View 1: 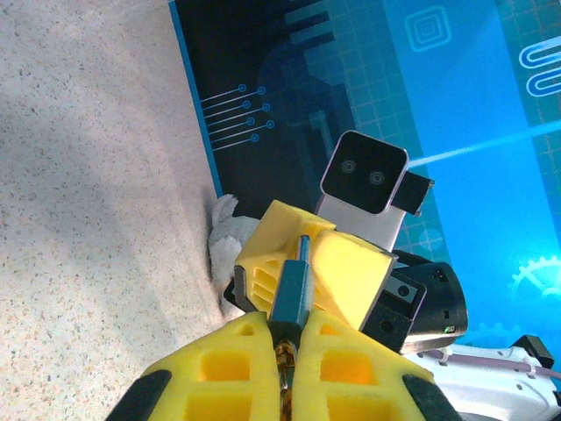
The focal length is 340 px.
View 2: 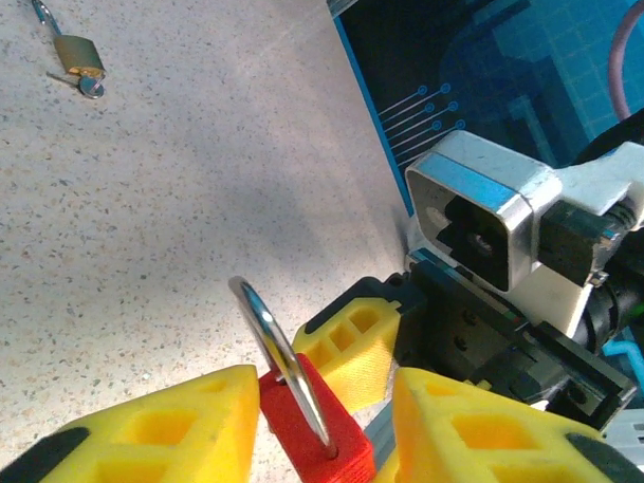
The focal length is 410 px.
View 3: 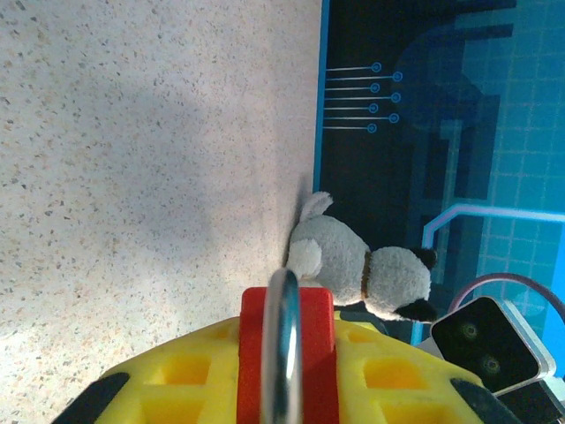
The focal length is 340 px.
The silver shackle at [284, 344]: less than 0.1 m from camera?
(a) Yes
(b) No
(a) Yes
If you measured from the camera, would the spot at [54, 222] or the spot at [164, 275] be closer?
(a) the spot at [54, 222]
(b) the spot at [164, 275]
(a) the spot at [54, 222]
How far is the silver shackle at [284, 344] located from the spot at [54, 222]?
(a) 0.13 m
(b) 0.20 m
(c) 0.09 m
(b) 0.20 m
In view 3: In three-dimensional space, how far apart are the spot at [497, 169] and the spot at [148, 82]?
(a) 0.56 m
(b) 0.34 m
(a) 0.56 m
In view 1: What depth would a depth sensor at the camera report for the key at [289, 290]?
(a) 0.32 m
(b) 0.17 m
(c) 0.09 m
(c) 0.09 m
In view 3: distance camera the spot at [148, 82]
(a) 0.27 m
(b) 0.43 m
(a) 0.27 m
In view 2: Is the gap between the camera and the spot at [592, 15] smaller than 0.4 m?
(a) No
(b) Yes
(a) No
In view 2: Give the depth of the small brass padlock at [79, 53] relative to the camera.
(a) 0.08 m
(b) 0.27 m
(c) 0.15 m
(b) 0.27 m
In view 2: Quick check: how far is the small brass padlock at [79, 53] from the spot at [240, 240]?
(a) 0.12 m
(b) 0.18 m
(b) 0.18 m
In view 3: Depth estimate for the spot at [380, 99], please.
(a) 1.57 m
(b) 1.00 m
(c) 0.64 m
(c) 0.64 m
